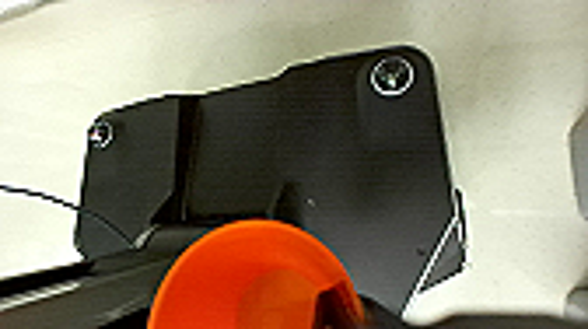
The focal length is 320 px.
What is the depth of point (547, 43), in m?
0.612
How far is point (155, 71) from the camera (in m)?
0.965
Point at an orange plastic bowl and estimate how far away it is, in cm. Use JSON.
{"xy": [246, 278], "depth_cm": 16.5}
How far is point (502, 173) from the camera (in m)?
0.609
